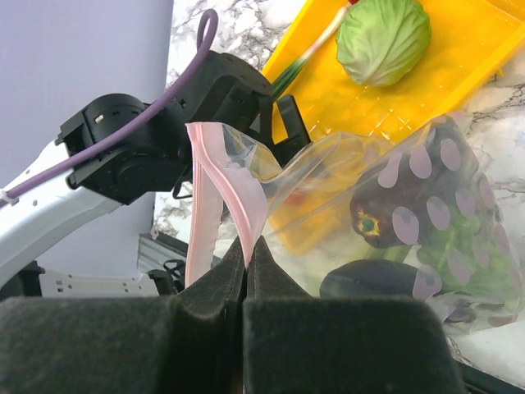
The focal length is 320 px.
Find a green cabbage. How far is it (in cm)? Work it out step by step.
Pixel: (383, 34)
Edges: (337, 43), (429, 43)
Size in pixels = 429 - 337 = 92 px
Physical size ≈ 9.8 cm
Distance from the camera = focal length * physical size / size in pixels = 320 * 9.8 / 92 = 34.1 cm
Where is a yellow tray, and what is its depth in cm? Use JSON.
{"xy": [478, 34], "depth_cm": 34.5}
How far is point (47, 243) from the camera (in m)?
0.290
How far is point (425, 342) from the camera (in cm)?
3.0
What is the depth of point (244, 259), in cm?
11.1
